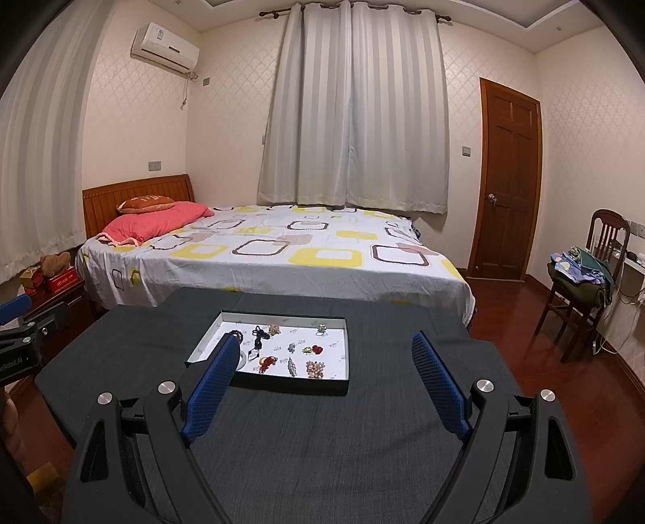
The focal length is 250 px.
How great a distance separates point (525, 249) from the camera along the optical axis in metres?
2.008

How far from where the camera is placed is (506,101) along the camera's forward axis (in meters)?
1.492

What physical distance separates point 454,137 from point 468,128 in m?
0.198

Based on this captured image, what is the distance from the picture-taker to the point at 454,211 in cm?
200.7

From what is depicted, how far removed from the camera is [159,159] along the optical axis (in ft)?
5.685

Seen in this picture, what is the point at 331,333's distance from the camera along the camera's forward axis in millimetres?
584

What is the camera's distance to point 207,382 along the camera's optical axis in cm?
7.7

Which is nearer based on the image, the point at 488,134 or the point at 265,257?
the point at 265,257

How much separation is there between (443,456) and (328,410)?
21.1 centimetres

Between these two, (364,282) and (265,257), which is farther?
(265,257)

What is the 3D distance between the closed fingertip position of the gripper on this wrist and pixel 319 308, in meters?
0.597

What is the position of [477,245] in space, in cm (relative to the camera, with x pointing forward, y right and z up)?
(206.9, 146.2, 24.4)

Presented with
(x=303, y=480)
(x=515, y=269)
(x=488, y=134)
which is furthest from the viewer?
(x=515, y=269)

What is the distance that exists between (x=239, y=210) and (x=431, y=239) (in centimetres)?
173.8

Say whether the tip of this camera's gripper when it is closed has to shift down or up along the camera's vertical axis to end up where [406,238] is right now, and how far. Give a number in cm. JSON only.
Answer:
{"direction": "up", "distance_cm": 21.9}

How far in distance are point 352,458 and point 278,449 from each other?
0.112m

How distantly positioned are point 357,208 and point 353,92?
1045 mm

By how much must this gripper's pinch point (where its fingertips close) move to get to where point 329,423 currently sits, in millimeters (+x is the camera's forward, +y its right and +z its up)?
(219, 5, -213)

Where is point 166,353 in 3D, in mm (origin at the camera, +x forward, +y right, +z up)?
(466, -372, -193)

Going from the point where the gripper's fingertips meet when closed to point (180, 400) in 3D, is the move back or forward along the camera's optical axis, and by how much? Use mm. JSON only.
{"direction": "back", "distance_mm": 63}

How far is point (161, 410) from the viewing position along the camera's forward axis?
0.057 m

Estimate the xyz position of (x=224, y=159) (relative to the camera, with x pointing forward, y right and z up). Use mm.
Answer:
(2088, -991, 1075)

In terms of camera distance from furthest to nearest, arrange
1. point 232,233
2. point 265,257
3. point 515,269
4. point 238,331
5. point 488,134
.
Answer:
1. point 515,269
2. point 488,134
3. point 232,233
4. point 265,257
5. point 238,331

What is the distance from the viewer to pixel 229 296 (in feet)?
2.564

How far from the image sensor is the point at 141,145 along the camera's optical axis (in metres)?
1.456

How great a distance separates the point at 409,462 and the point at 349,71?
2.388 m

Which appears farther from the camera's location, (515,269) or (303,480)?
(515,269)
